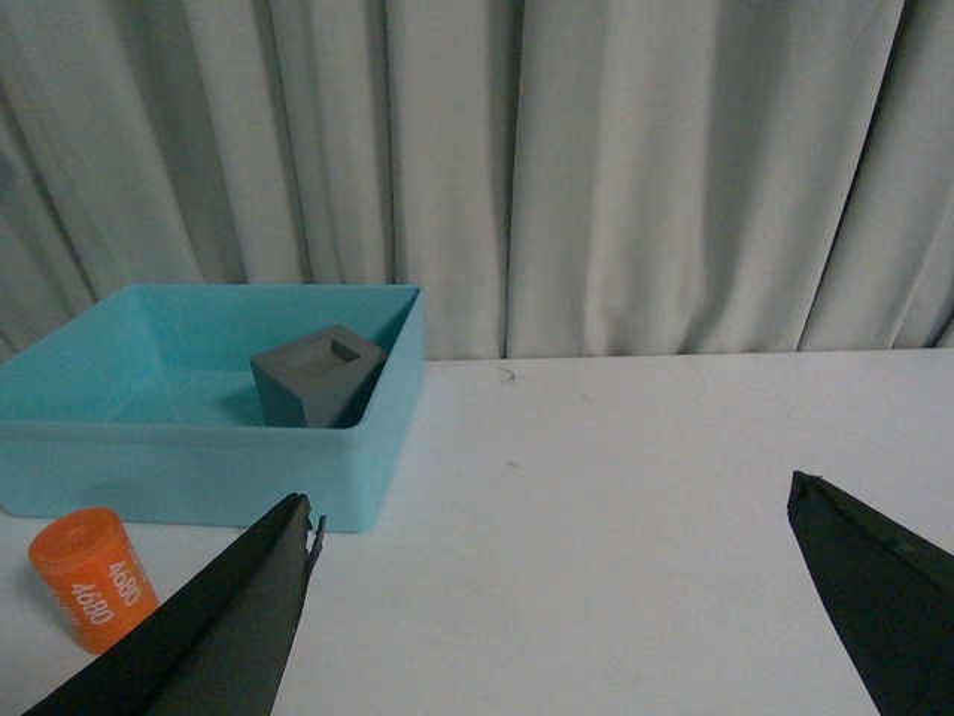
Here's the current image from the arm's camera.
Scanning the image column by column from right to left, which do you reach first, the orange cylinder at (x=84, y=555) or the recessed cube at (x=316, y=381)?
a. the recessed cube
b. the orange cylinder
a. the recessed cube
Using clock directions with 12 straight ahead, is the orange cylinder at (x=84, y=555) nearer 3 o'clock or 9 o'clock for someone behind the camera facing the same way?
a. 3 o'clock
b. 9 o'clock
b. 9 o'clock
